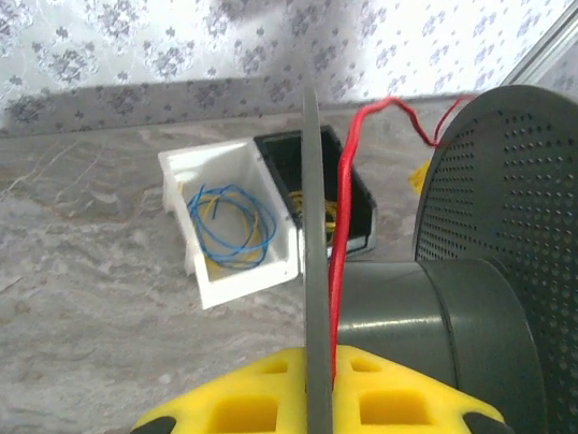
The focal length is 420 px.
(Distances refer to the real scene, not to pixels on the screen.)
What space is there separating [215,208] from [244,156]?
3.14 inches

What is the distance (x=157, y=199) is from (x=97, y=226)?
0.080m

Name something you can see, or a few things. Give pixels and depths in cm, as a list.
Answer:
- spool (539, 275): 11.9 cm

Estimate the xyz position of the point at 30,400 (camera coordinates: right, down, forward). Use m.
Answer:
(-0.249, 0.177, 0.417)

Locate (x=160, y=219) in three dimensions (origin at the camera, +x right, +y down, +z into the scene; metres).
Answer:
(-0.163, 0.003, 0.545)

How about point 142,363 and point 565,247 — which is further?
point 142,363

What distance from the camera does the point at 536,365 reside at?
0.382 feet

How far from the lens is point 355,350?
0.087 m

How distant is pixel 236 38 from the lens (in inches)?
21.76

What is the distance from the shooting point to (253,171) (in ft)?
1.772

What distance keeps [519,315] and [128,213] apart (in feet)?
1.626

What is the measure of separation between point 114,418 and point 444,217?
0.396 m

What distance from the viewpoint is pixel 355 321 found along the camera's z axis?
126 mm

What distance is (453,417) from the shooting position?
0.201 ft

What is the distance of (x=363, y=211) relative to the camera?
56.0 centimetres

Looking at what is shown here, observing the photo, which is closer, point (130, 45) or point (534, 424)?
point (534, 424)

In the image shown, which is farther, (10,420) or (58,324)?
(58,324)

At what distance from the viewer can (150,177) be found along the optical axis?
571mm
